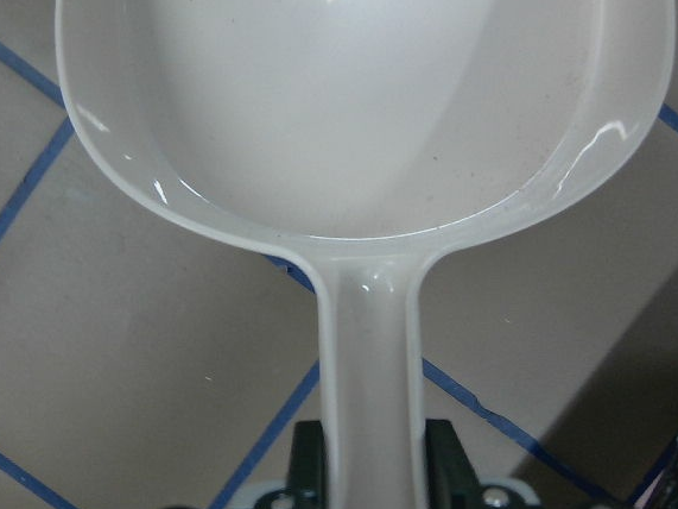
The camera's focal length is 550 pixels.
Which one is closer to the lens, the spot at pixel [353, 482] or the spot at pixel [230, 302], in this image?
the spot at pixel [353, 482]

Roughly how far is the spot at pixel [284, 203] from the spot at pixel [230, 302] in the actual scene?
18.3 cm

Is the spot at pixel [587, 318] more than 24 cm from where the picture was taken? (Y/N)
Y

